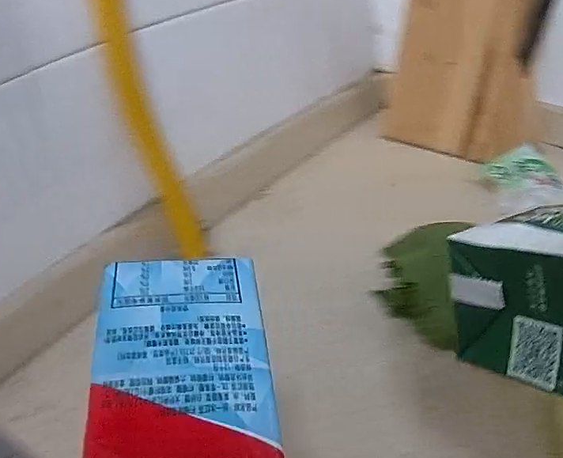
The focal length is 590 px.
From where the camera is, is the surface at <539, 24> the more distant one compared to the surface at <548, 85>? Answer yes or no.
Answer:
no
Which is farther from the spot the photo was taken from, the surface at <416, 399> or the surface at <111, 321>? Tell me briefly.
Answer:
The surface at <416, 399> is the farther one.
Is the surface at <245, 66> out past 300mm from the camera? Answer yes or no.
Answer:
yes
